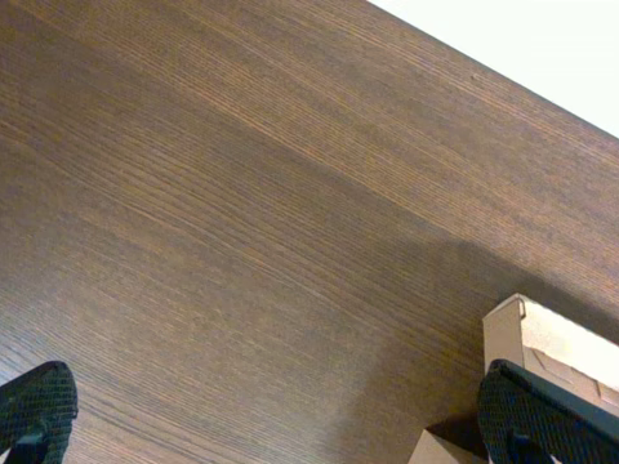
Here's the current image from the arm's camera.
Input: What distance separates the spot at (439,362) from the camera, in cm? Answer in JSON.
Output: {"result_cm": 36.8}
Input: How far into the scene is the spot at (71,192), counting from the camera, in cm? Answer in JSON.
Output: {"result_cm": 33.2}
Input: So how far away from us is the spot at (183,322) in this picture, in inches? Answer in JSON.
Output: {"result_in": 13.4}
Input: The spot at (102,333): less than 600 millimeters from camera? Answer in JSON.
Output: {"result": true}
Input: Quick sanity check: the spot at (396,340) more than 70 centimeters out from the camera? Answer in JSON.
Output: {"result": false}
